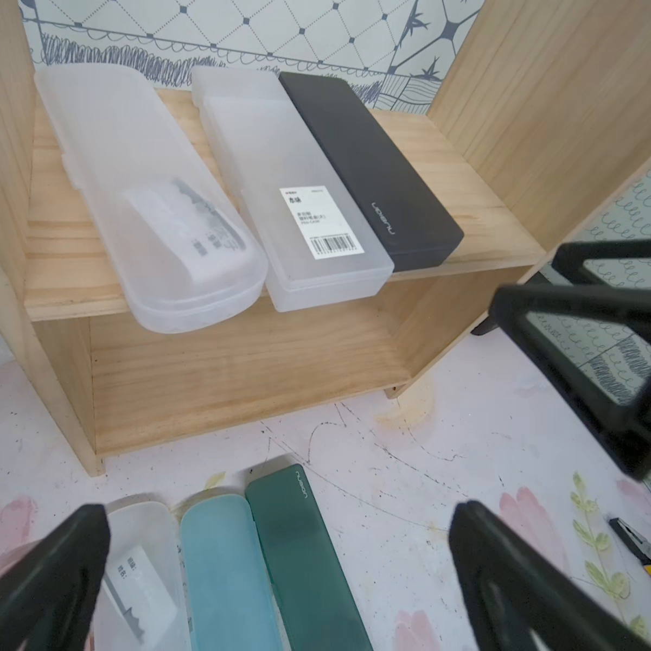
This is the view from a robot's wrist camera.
Across and up/down, how far is the dark green case at pixel column 310, row 584 from where the TCP is pointing in mm? Positive means right and up. 30, -292
how far sideways is the light blue case at pixel column 227, row 577 from the tool tip
In mm, please. Count right as positive. -50
How deep is the dark green case at pixel column 310, row 584 relative to the fingertips, in the gripper's pointing direction in mm? 146
